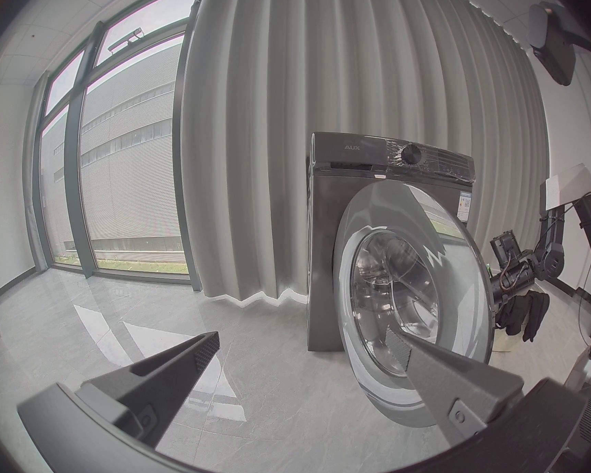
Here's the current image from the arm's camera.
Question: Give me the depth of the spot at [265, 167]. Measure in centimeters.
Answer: About 84.1 cm from the camera.

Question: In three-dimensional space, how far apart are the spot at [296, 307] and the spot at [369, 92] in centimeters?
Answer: My estimate is 130.9 cm.

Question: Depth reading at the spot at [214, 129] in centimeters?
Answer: Its depth is about 79.5 cm.

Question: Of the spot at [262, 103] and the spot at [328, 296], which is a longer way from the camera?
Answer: The spot at [262, 103] lies farther out.

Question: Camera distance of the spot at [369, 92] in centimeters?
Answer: It's about 78.4 cm away.

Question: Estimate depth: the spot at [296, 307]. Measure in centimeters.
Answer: Around 101.5 cm.

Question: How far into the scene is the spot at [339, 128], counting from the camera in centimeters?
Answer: It's about 83.0 cm away.

